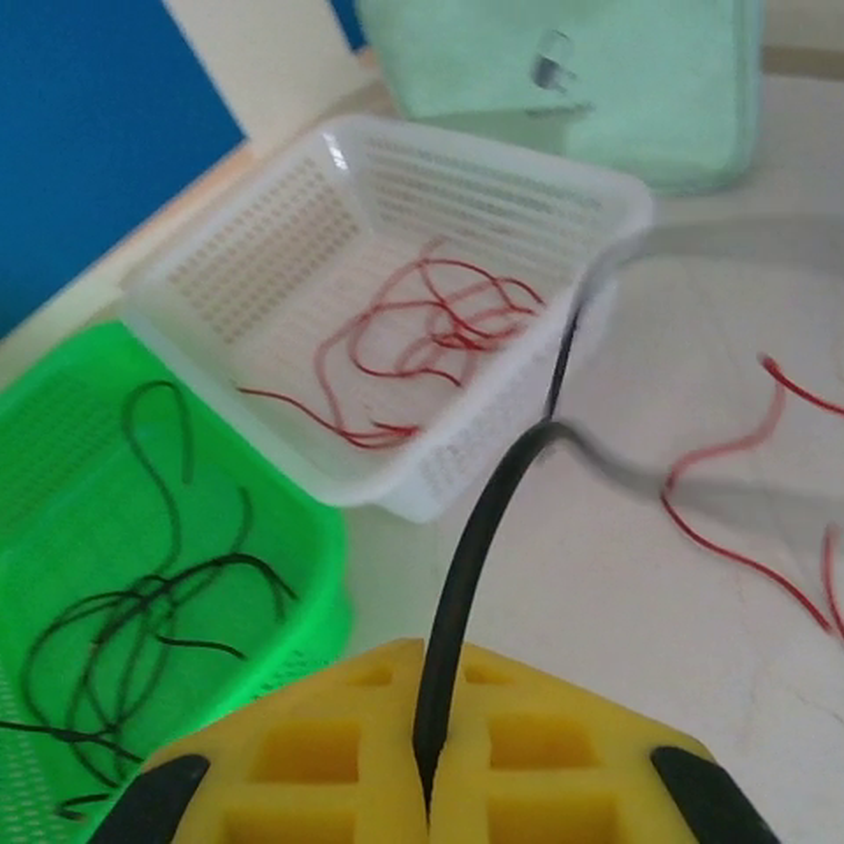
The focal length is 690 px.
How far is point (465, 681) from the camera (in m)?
0.078
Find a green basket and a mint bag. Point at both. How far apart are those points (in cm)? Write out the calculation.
Green basket: at (34, 514), depth: about 57.2 cm
Mint bag: at (639, 87), depth: about 47.6 cm
Difference in the image plane: about 56.6 cm
Depth difference = 57.2 - 47.6 = 9.6 cm
Distance = sqrt(difference in the image plane^2 + depth difference^2) = sqrt(56.6^2 + 9.6^2) = 57.4 cm
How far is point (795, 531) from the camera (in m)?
0.356
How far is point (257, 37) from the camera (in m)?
0.557
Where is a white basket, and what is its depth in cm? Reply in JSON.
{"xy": [236, 306], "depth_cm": 60.4}
